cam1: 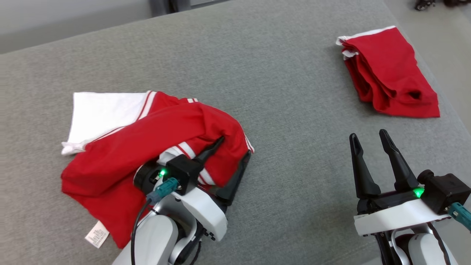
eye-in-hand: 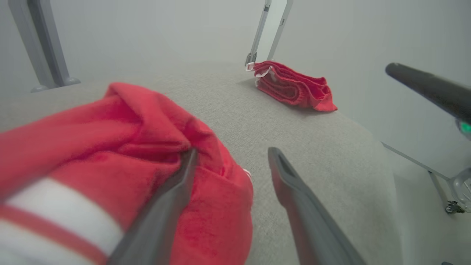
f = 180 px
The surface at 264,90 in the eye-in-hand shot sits 14.6 inches from the camera.
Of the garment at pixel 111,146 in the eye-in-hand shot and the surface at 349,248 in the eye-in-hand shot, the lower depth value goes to the surface at 349,248 in the eye-in-hand shot.
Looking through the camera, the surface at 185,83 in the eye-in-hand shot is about 12.5 inches away.
